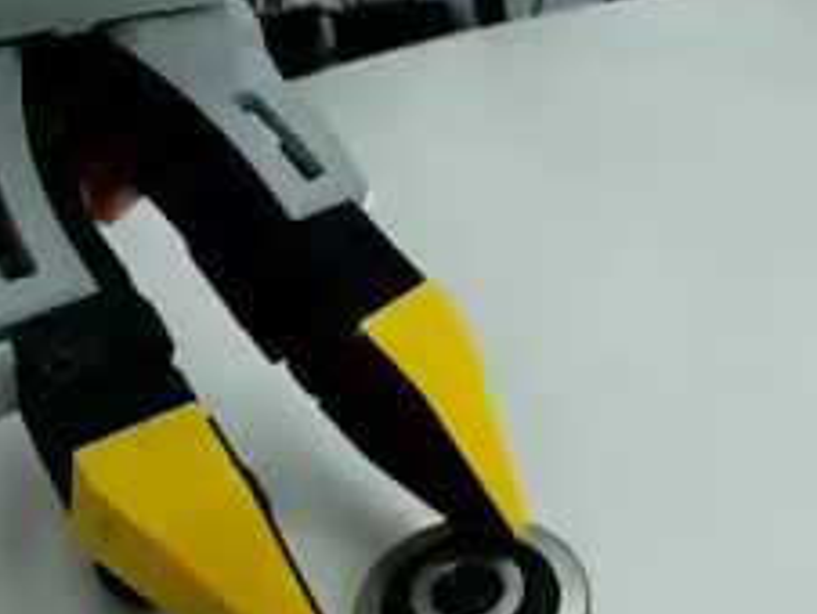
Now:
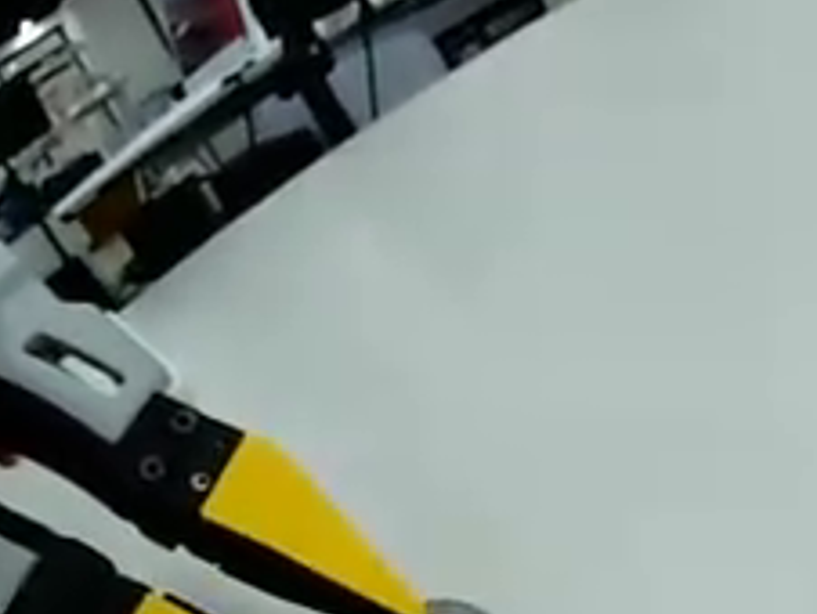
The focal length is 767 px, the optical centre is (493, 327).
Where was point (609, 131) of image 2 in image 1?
[773, 114]
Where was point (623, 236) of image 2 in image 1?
[767, 219]
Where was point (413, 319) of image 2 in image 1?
[533, 216]
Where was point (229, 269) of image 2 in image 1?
[347, 101]
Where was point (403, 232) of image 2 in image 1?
[540, 130]
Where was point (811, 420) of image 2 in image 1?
out of view
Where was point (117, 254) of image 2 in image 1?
hidden
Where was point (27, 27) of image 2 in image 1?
out of view
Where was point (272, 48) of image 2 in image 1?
out of view
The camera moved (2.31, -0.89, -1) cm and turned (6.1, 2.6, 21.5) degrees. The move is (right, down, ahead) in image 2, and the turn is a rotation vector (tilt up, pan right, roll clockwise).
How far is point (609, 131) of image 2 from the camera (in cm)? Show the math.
Same point in image 1: (773, 114)
Lens distortion: too large to triangulate
Depth by eye ≈ 38.8 cm
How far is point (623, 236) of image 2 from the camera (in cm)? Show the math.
Same point in image 1: (767, 219)
Lens distortion: too large to triangulate
Depth by eye ≈ 28.6 cm
